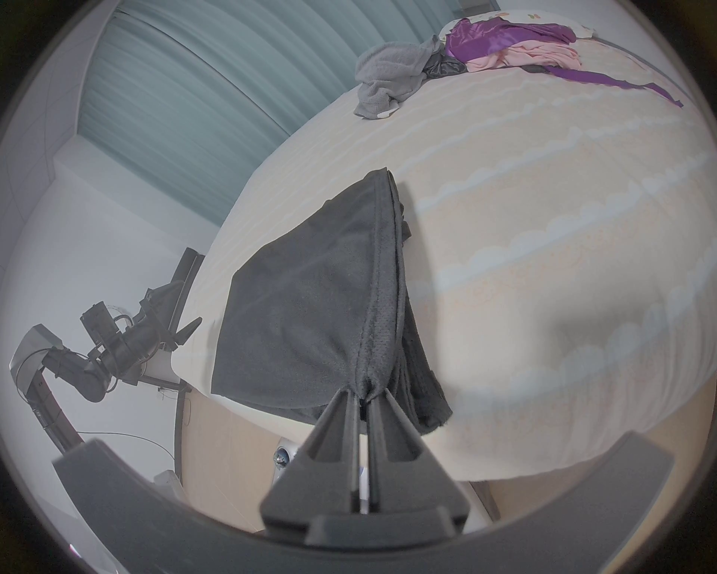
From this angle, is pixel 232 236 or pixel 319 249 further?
pixel 232 236

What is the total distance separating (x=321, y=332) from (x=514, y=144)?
0.781 feet

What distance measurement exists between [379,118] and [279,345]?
415 millimetres

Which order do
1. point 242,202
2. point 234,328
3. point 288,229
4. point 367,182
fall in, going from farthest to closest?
point 242,202, point 288,229, point 234,328, point 367,182

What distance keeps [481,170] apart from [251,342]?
0.29 metres

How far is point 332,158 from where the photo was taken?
33.1cm

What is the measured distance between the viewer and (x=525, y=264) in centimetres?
9.2

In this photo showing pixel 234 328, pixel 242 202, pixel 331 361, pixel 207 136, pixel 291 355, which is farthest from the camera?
pixel 207 136

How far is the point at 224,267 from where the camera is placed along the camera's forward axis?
479 mm

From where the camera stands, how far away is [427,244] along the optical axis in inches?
5.48

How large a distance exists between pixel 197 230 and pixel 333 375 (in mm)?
2788

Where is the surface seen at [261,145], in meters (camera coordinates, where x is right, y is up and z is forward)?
(-0.834, 1.222, 1.339)

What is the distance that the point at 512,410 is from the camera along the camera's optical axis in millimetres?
69

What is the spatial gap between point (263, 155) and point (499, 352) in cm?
202.7

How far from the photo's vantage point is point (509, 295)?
0.09 m

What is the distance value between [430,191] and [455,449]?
0.626ft

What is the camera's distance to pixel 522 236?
98mm

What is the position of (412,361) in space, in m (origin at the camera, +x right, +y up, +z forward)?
(0.031, -0.042, 0.104)

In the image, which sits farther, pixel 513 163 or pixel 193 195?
pixel 193 195

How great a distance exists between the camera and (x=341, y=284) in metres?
0.15

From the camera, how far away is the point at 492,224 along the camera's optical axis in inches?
4.44

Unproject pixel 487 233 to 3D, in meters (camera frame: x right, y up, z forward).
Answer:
(0.087, 0.036, 0.113)

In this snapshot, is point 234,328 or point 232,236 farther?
point 232,236
